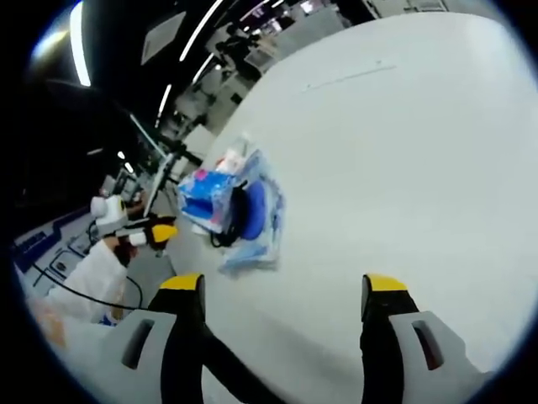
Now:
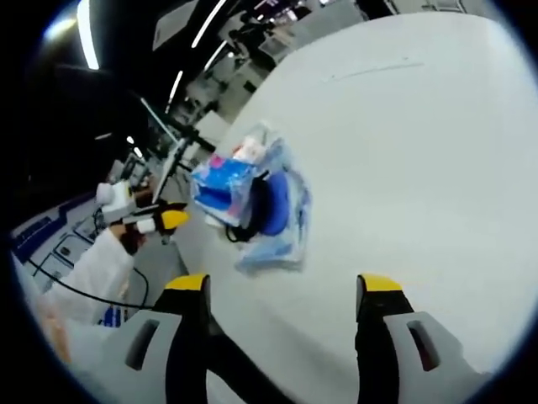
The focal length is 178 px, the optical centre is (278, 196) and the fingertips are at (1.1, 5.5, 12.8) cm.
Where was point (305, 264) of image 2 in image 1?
[280, 263]
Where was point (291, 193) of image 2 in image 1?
[267, 199]
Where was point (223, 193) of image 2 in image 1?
[206, 202]
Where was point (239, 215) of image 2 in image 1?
[220, 222]
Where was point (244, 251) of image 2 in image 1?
[226, 255]
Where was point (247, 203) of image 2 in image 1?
[228, 211]
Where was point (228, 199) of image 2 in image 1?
[210, 208]
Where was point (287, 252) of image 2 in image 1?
[263, 253]
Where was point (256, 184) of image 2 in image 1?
[236, 193]
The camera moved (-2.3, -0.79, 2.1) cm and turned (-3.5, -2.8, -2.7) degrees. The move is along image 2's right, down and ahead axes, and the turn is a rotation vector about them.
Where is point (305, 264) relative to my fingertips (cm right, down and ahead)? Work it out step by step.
Match in image 1: (280, 263)
Lens distortion: too large to triangulate
Depth by eye ≈ 19.8 cm
Right of the camera ≈ 3.2 cm
Down from the camera ≈ 8.0 cm
Offset = (right, down, depth) − fingertips = (3.2, 8.0, 19.8) − (1.1, 5.5, 12.8) = (2.1, 2.5, 7.0) cm
Would the fingertips close on that exact spot? no
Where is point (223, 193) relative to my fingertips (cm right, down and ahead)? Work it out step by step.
Match in image 1: (206, 202)
Lens distortion: small
Without the rotation = (206, 202) rotated by (3.5, 2.8, 2.7) degrees = (216, 188)
Disparity in x = 216 − 223 = -7 px, too small to triangulate
Depth by eye ≈ 29.1 cm
Right of the camera ≈ -9.4 cm
Down from the camera ≈ -0.6 cm
Offset = (right, down, depth) − fingertips = (-9.4, -0.6, 29.1) − (1.1, 5.5, 12.8) = (-10.5, -6.1, 16.3) cm
Would the fingertips close on that exact spot? no
